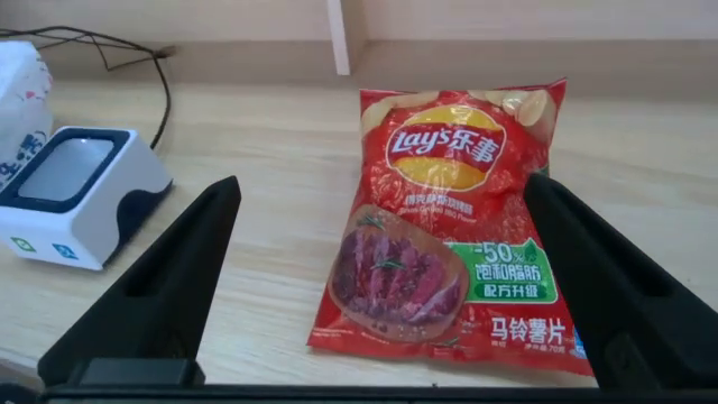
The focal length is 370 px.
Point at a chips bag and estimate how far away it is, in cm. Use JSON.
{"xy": [442, 291], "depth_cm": 20.2}
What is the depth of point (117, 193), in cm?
31.6
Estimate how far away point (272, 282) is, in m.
0.29
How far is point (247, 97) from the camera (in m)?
0.48
